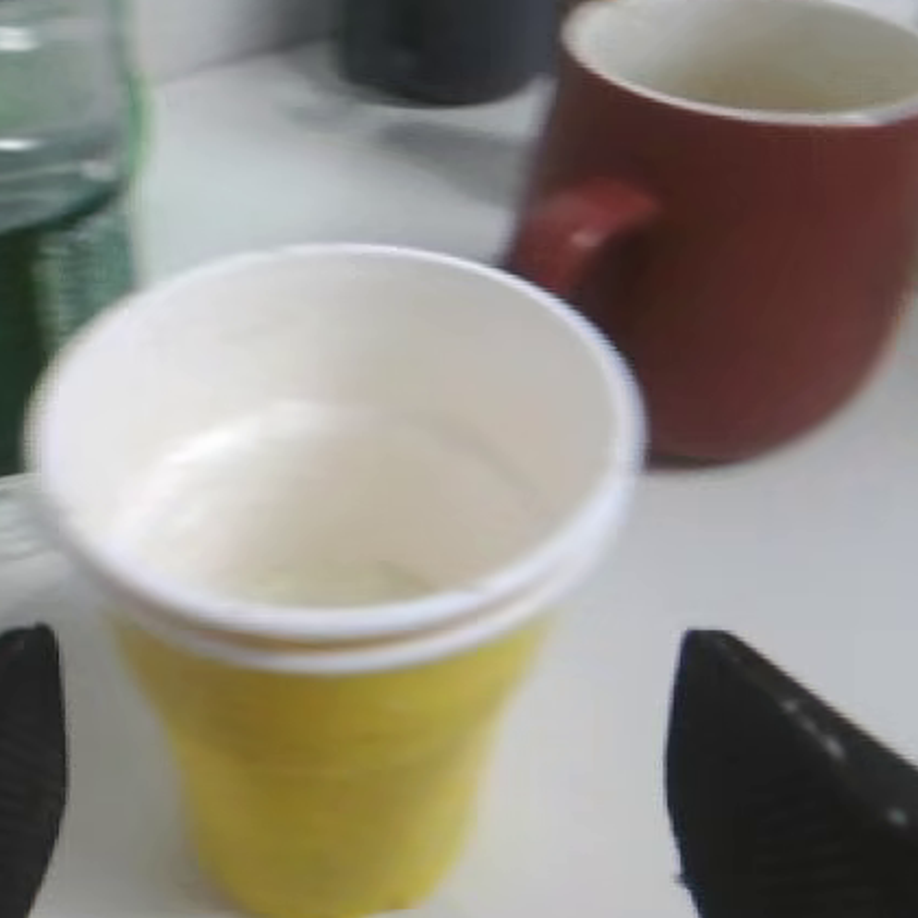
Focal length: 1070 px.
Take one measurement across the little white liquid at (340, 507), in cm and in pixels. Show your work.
Real size ≈ 5.3 cm
Edges: (138, 492), (545, 524)
Size in pixels = √((545 − 138)² + (524 − 492)²) = 408 px
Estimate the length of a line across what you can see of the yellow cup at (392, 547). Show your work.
Real size ≈ 6.5 cm
Edges: (130, 665), (642, 436)
Size in pixels = √((642 − 130)² + (665 − 436)²) = 561 px
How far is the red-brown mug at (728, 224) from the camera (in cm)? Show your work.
Real size ≈ 7.9 cm
Edges: (533, 173), (911, 272)
Size in pixels = √((911 − 533)² + (272 − 173)²) = 391 px
Depth = focal length × real size ÷ size in pixels = 1070 × 7.9 ÷ 391 = 21.6 cm
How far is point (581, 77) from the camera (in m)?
0.22
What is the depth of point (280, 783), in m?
0.12
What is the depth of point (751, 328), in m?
0.21
